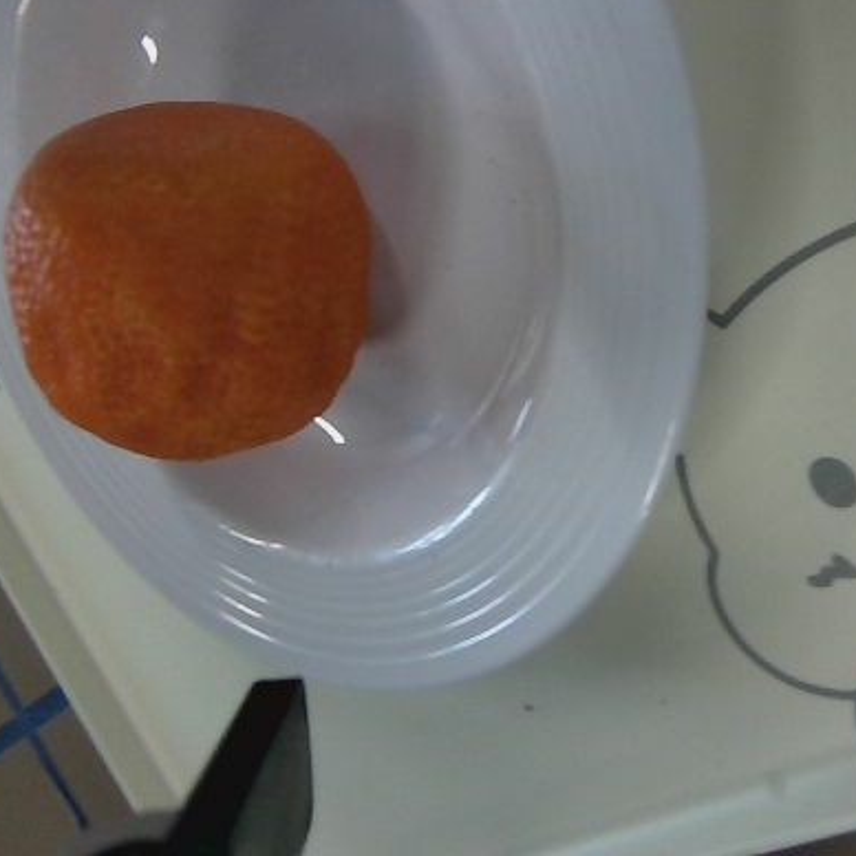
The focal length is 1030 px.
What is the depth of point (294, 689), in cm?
14.2
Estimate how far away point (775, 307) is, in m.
0.191
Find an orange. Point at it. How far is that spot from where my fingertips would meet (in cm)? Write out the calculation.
Where the fingertips would meet: pixel (613, 696), depth ≈ 16.0 cm
Orange: pixel (188, 239), depth ≈ 19.9 cm
Forward = object depth − fingertip depth = 19.9 − 16.0 = 3.9 cm
Right of the fingertips ≈ -7.9 cm
Down from the fingertips ≈ -7.5 cm
Straight-line distance = √(forward² + right² + down²) = √(3.9² + (-7.9)² + (-7.5)²) = 11.6 cm
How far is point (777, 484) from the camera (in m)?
0.201
